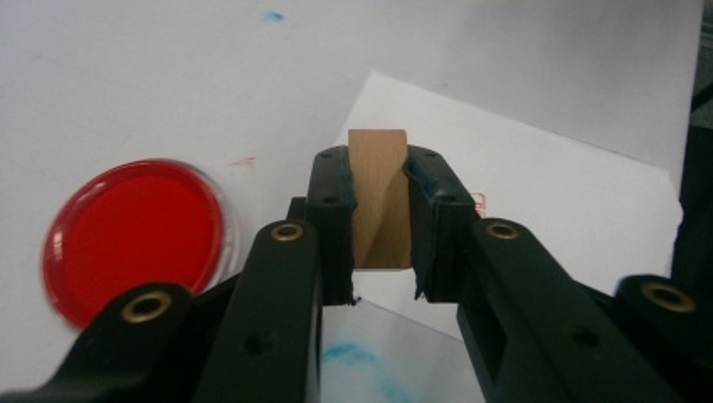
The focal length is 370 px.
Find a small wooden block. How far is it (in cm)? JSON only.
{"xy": [377, 146], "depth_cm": 10.1}
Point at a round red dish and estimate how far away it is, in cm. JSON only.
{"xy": [137, 234], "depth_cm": 15.6}
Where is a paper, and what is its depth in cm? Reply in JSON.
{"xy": [592, 200], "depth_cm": 16.8}
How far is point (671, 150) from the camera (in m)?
0.175
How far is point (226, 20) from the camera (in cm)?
21.4
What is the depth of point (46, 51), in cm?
21.0
